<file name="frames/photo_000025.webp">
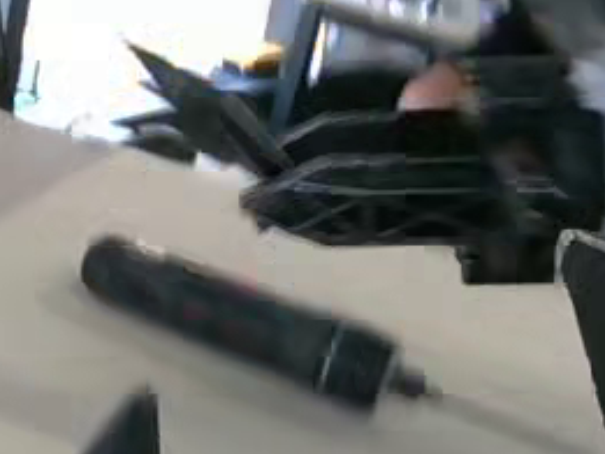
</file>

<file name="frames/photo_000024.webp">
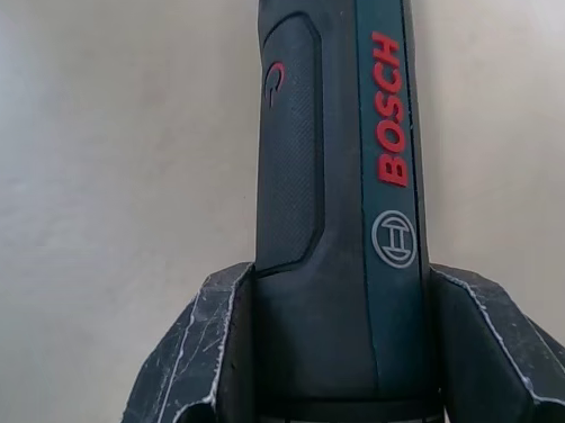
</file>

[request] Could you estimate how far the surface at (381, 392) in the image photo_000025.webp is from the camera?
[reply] 17.0 inches.
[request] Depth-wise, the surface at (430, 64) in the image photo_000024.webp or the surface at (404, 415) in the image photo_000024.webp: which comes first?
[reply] The surface at (404, 415) in the image photo_000024.webp.
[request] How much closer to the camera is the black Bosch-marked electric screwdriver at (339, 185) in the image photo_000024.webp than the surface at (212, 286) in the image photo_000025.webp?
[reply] 15.0 inches.
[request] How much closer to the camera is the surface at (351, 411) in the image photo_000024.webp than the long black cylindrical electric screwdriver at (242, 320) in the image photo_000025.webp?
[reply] 14.8 inches.
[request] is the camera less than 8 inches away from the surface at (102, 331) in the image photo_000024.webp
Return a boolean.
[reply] True
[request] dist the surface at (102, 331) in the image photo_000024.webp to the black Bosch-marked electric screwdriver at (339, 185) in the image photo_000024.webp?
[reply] 2.9 inches.
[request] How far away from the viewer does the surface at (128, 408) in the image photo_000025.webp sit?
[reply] 8.8 inches.
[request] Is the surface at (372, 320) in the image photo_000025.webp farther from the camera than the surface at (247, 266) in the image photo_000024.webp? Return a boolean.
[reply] True
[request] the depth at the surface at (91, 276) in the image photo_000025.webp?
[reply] 18.8 inches.
